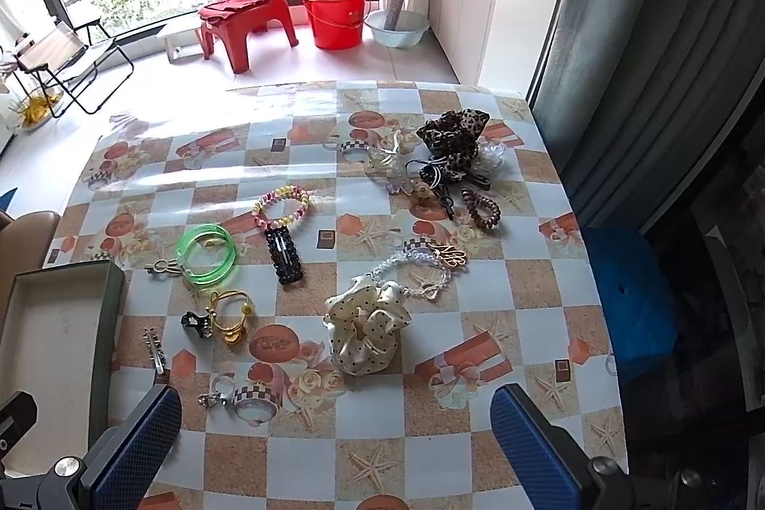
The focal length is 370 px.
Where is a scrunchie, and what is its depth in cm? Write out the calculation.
Pixel: (359, 354)
Edges: (358, 277), (377, 371)
Size in the image = √((377 − 358)² + (371 − 277)²) = 96 px
Physical size ≈ 9.4 cm
Depth = focal length × physical size / size in the image = 370 × 9.4 / 96 = 36.2 cm
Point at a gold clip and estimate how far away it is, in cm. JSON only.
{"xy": [451, 257], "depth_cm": 40.4}
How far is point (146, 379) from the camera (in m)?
0.362
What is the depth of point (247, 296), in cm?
39.8
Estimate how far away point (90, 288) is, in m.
0.413
